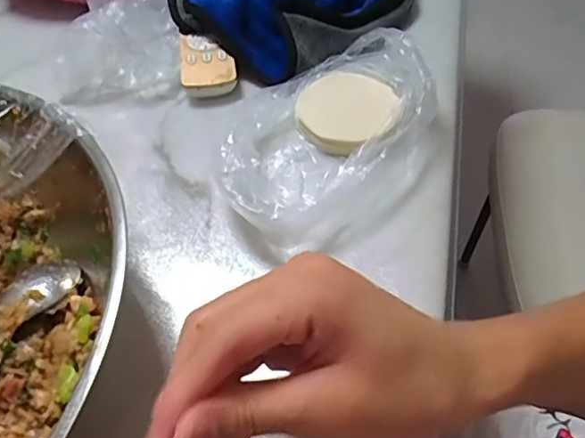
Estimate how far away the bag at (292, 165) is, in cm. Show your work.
Endpoints: (229, 203), (435, 85)
True span ≈ 17.4 cm
Apparent span = √((435 - 229)² + (203 - 85)²) = 237 px
Focal length ≈ 550 px
Depth = focal length · true span / apparent span = 550 · 17.4 / 237 = 40.4 cm
